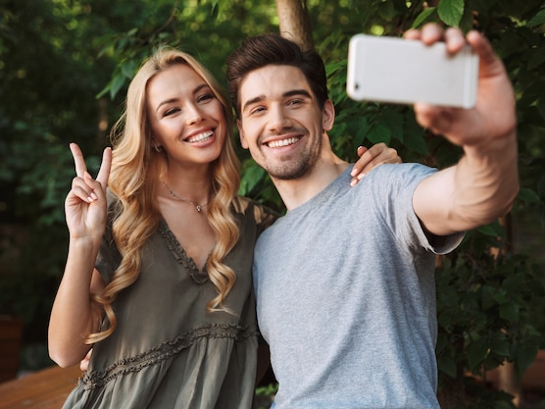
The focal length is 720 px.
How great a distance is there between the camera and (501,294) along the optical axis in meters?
2.50

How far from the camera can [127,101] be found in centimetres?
249

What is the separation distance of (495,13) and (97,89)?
5.93 meters

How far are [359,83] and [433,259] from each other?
3.15ft

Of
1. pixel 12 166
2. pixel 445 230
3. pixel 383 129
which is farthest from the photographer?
pixel 12 166

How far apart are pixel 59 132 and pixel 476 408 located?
21.8ft

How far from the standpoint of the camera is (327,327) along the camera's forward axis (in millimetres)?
1885

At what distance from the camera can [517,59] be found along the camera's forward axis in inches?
101

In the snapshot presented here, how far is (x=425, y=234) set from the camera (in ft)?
5.36

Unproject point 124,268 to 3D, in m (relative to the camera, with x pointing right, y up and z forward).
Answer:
(-0.45, -0.19, 2.20)

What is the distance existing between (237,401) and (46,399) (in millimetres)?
1430

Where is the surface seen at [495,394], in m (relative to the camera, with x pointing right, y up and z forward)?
(0.86, -0.74, 2.79)

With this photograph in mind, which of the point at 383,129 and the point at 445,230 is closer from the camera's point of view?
the point at 445,230

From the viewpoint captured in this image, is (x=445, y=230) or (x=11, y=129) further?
(x=11, y=129)

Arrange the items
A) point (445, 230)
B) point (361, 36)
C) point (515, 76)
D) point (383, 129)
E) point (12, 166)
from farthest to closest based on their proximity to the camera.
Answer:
point (12, 166) > point (515, 76) > point (383, 129) > point (445, 230) > point (361, 36)

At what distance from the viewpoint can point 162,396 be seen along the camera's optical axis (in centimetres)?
221

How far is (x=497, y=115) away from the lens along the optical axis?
1.16m

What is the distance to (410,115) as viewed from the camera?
2.37 metres

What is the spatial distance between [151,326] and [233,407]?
0.36m

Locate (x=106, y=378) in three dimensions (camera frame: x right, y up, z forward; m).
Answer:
(-0.51, -0.53, 2.23)

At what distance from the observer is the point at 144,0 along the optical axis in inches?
313

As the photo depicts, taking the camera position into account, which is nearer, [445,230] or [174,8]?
[445,230]

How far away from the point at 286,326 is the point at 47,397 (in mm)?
1815
